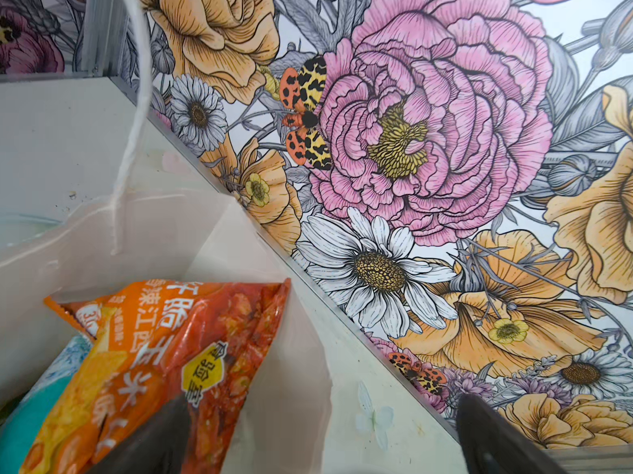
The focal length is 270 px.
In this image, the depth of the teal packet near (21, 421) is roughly 13.2 centimeters.
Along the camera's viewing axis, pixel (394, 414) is 53.7 centimeters out.
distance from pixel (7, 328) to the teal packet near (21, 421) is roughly 4.4 centimeters
